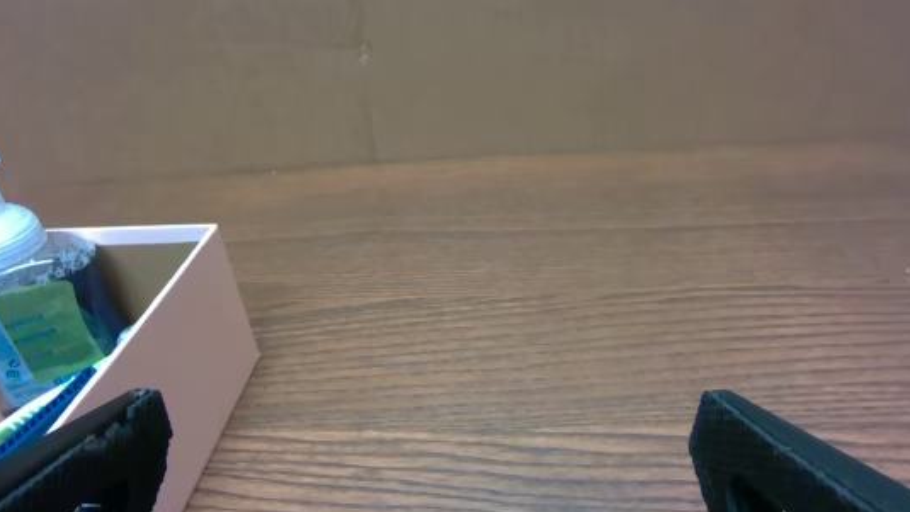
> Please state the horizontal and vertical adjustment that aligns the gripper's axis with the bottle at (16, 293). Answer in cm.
22.0cm to the left, 8.7cm down
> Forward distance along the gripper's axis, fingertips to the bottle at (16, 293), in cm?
About 17.9cm
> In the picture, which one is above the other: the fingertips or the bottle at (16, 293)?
The bottle at (16, 293)
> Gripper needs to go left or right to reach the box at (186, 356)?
Left
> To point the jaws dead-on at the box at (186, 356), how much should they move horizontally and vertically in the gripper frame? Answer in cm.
12.2cm to the left, 11.0cm down
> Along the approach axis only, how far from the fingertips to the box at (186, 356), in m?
About 0.156m
